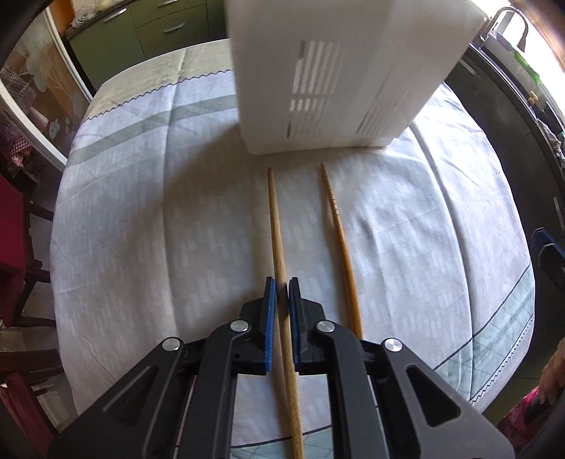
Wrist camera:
1. does the spot at pixel (x=388, y=290) sit closer to the lens than the spot at pixel (x=307, y=372) does
[A] No
[B] Yes
[A] No
2. whether the spot at pixel (x=422, y=88) is farther from the viewer than the spot at pixel (x=107, y=135)
[A] Yes
[B] No
[B] No
3. Please report the distance between the lens and the spot at pixel (x=254, y=92).
[A] 1.1 inches
[B] 2.5 inches
[C] 1.7 inches
[D] 3.8 inches
[D] 3.8 inches
4. Camera distance of the spot at pixel (x=285, y=46)?
[A] 10.3 inches
[B] 5.3 inches
[C] 1.4 inches
[D] 2.8 inches
[D] 2.8 inches
5. What distance separates the spot at pixel (x=259, y=373) from the camera?
[A] 7.9 inches
[B] 4.5 inches
[C] 1.5 inches
[D] 2.6 inches
[D] 2.6 inches
